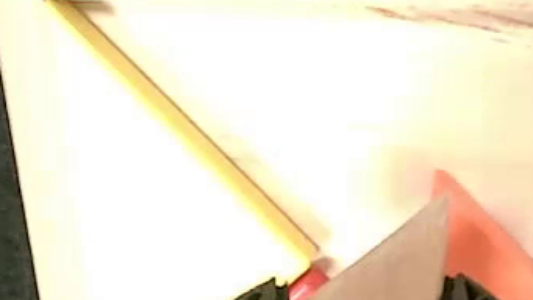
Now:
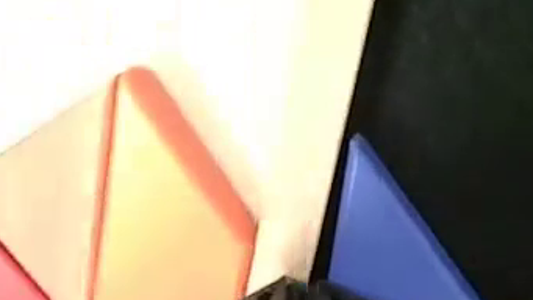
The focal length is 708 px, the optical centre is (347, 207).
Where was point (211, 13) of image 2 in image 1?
[521, 114]
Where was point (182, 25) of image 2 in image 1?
[495, 128]
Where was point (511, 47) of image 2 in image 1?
out of view
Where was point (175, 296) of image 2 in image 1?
out of view
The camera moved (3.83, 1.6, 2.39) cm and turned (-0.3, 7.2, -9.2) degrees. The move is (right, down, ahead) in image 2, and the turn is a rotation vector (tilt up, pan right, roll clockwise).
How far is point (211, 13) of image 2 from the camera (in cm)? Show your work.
Match in image 1: (521, 114)
Lens distortion: small
Corrected for the turn = (521, 114) rotated by (0.3, -7.2, 9.2) degrees = (442, 134)
Parallax in x = 442 − 211 = 231 px
Pixels from centre = 442 − 347 = 95 px
Depth = (focal length × move right − pixels from centre × move ahead) / parallax = (708 × 3.83 − 95 × 2.39) / 231 = (2711.64 − 227.05) / 231 = 2484.59 / 231 = 10.8 cm
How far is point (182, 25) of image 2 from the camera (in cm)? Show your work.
Match in image 1: (495, 128)
Lens distortion: small
Corrected for the turn = (495, 128) rotated by (0.3, -7.2, 9.2) degrees = (415, 143)
Parallax in x = 415 − 182 = 233 px
Pixels from centre = 415 − 347 = 68 px
Depth = (focal length × move right − pixels from centre × move ahead) / parallax = (708 × 3.83 − 68 × 2.39) / 233 = (2711.64 − 162.52) / 233 = 2549.12 / 233 = 10.9 cm
